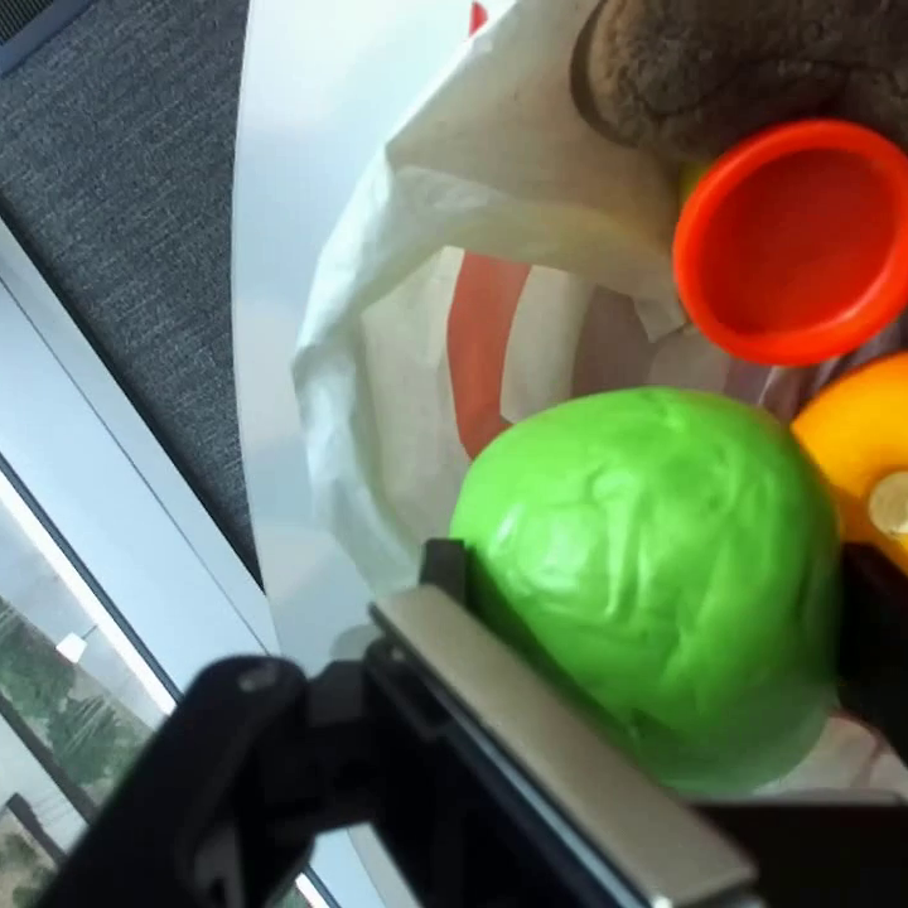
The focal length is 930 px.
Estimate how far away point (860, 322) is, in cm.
19.3
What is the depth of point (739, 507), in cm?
14.6
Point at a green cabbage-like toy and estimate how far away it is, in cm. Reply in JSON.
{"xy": [647, 534], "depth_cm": 14.6}
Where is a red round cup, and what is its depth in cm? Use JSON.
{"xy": [805, 235], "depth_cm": 19.2}
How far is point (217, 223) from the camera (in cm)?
106.2
